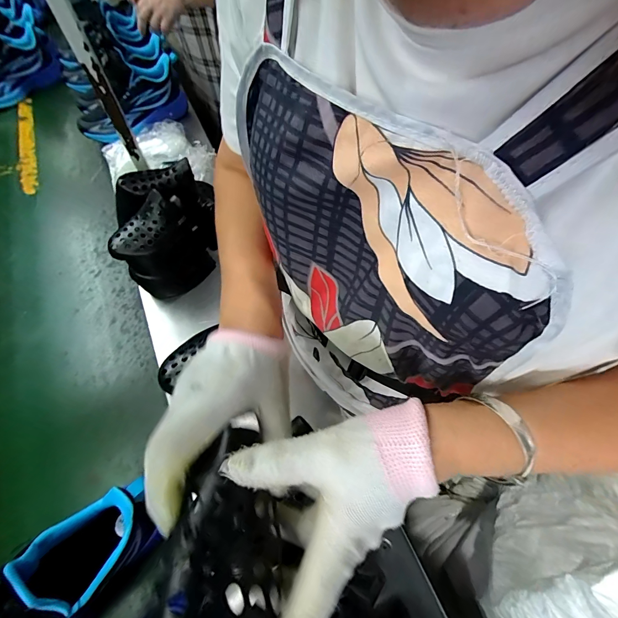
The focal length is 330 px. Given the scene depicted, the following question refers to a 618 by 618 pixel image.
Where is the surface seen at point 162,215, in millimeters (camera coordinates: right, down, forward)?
(-226, -145, 513)

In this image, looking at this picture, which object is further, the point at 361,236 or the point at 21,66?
the point at 21,66

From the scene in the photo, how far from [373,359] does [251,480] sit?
0.138m

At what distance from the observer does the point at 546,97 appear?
4.59 inches

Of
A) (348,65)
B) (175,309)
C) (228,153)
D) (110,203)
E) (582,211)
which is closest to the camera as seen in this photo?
(582,211)

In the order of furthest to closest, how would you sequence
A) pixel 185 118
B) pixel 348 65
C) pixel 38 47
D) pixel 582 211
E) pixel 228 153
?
pixel 38 47 > pixel 185 118 > pixel 228 153 > pixel 348 65 > pixel 582 211

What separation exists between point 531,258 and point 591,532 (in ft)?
1.678

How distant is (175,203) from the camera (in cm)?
52.8

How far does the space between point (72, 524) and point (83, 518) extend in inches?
0.43

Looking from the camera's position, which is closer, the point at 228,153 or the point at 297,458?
the point at 297,458

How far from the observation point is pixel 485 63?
124mm

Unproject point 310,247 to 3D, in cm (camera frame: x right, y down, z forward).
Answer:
(0.1, -4.4, 23.8)

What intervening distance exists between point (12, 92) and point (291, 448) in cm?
152.4

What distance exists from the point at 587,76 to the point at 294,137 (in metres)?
0.130

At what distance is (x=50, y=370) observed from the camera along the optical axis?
0.581m

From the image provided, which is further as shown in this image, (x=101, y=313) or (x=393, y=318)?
(x=101, y=313)

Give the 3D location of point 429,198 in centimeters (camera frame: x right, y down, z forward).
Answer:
(5.7, -5.2, 15.6)

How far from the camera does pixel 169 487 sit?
0.179 meters

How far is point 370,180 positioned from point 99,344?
1.945 ft

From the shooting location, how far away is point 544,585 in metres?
0.360

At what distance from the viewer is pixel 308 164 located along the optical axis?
193 mm

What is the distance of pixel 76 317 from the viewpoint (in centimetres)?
63.0

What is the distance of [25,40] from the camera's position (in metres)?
0.963
